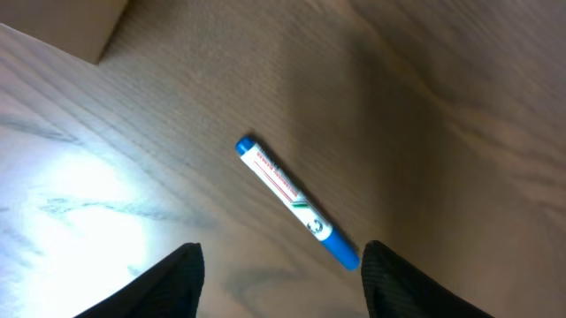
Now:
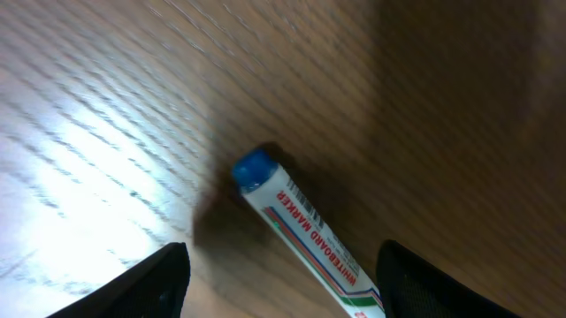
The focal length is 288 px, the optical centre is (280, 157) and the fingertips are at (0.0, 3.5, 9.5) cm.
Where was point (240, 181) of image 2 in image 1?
[238, 151]
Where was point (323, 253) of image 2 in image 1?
[279, 181]
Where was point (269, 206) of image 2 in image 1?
[253, 160]
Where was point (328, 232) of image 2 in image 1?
[281, 171]
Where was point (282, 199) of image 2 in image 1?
[259, 155]
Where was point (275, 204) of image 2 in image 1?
[255, 158]
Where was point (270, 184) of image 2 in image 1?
[252, 149]
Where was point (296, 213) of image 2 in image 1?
[265, 162]
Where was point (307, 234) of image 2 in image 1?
[271, 172]
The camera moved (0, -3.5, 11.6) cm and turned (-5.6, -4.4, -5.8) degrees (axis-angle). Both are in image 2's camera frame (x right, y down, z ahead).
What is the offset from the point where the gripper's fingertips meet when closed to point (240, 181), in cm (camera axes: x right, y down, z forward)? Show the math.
In image 1: (238, 151)
Lens distortion: small
Corrected for the turn = (238, 151) rotated by (5.6, 4.4, 5.8) degrees = (262, 120)
Disparity in y = 120 - 181 = -61 px
Pixels from centre = 120 - 157 = -37 px
Depth = (focal length · move down - pixels from centre · move ahead) / disparity = (288 · (-3.5) - (-37) · 11.6) / (-61) = (-1008 - (-429.2)) / (-61) = -578.8 / (-61) = 9.5 cm
Right of the camera = (x - centre x) · depth / focal length = (240 - 280) · 9.5 / 288 = -1.3 cm
Down from the camera = (y - centre y) · depth / focal length = (181 - 157) · 9.5 / 288 = 0.8 cm
From the fingertips = (right, down, depth) - fingertips = (-1.3, 0.8, 9.5) - (0.0, 3.5, 9.5) = (-1.3, -2.7, 0.0) cm
If I closed now, would that point be between the fingertips? no
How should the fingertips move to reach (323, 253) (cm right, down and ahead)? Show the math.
In image 1: (279, 181)
Lens distortion: small
Corrected for the turn = (279, 181) rotated by (5.6, 4.4, 5.8) degrees = (300, 154)
Disparity in y = 154 - 253 = -99 px
Pixels from centre = 154 - 157 = -3 px
Depth = (focal length · move down - pixels from centre · move ahead) / disparity = (288 · (-3.5) - (-3) · 11.6) / (-99) = (-1008 - (-34.8)) / (-99) = -973.2 / (-99) = 9.8 cm
Right of the camera = (x - centre x) · depth / focal length = (323 - 280) · 9.8 / 288 = 1.5 cm
Down from the camera = (y - centre y) · depth / focal length = (253 - 157) · 9.8 / 288 = 3.3 cm
From the fingertips = (right, down, depth) - fingertips = (1.5, 3.3, 9.8) - (0.0, 3.5, 9.5) = (1.5, -0.2, 0.3) cm
If I closed now, would that point be between the fingertips? yes
